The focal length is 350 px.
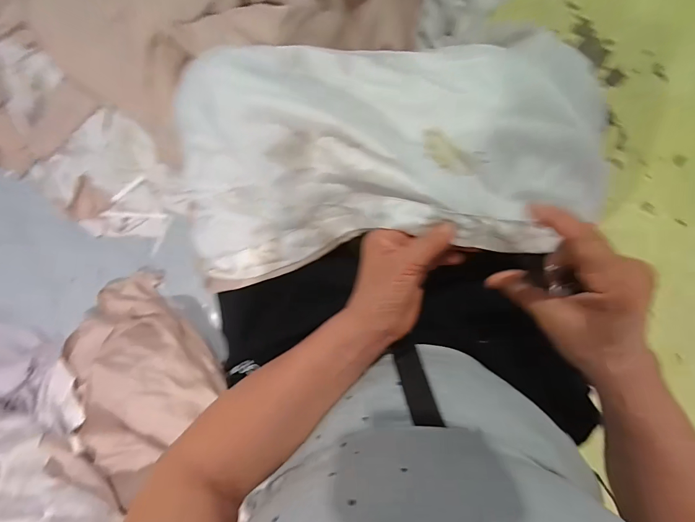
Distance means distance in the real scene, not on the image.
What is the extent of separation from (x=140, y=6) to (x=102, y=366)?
693 millimetres

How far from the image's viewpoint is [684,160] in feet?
2.48

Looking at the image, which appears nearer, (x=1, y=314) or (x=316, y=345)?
(x=316, y=345)

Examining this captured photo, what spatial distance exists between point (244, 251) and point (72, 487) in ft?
2.55

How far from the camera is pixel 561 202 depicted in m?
0.31

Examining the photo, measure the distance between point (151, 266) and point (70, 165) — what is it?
0.27 metres

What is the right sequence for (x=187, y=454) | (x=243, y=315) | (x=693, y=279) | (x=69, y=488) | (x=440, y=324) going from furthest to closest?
(x=693, y=279), (x=69, y=488), (x=440, y=324), (x=243, y=315), (x=187, y=454)

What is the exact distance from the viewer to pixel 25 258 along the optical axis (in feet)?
2.77

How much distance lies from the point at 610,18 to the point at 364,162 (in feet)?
2.59

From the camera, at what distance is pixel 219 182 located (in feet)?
0.98

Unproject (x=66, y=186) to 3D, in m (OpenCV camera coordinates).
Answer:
(-0.625, -0.165, 0.771)

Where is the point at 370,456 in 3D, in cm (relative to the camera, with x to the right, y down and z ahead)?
(1.6, 13.6, 24.1)

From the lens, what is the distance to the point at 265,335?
342 millimetres

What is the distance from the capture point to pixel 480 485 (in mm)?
211

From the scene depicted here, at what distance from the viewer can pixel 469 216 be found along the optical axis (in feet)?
0.94

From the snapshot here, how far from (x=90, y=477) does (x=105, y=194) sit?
23.65 inches

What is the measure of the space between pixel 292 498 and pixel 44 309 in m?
0.97

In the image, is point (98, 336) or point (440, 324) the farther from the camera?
point (98, 336)

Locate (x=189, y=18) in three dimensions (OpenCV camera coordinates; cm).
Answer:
(-28.5, -43.8, 62.6)

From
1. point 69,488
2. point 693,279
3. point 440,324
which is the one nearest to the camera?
point 440,324

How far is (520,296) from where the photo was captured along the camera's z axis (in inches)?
10.39

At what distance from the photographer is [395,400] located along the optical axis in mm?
294

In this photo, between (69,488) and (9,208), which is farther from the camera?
(9,208)
